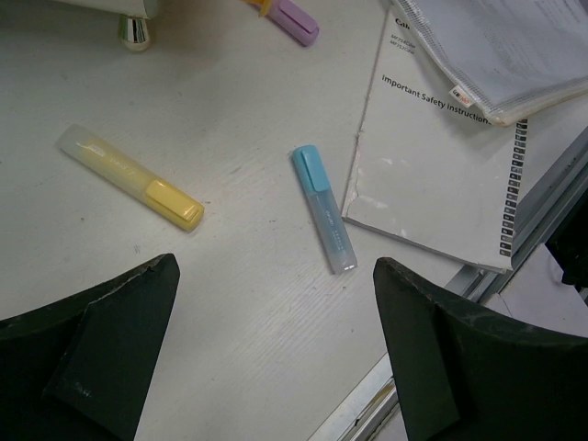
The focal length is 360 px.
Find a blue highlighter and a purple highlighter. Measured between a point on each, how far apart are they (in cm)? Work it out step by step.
Blue highlighter: pixel (324, 207), depth: about 31.6 cm
Purple highlighter: pixel (292, 16), depth: about 34.3 cm
Offset across the image: about 18.7 cm
Depth offset = 34.3 - 31.6 = 2.7 cm
Total distance = sqrt(offset across the image^2 + depth offset^2) = sqrt(18.7^2 + 2.7^2) = 18.9 cm
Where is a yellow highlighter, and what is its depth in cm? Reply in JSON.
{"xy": [129, 177], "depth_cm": 27.2}
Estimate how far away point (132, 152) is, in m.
0.29
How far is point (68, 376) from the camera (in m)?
0.08
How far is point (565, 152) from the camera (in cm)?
44.6
